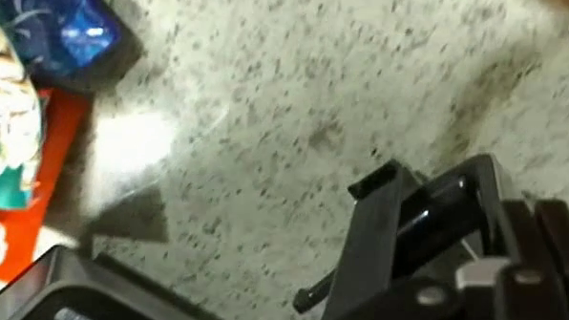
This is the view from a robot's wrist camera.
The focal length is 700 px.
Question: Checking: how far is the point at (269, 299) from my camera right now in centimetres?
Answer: 40.3cm

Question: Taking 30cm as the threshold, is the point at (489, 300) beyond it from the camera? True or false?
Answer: false

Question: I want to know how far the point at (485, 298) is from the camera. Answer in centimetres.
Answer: 12.2cm

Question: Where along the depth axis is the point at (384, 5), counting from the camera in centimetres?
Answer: 33.7cm

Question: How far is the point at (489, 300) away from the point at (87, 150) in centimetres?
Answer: 30.9cm

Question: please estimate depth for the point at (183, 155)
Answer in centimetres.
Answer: 38.5cm

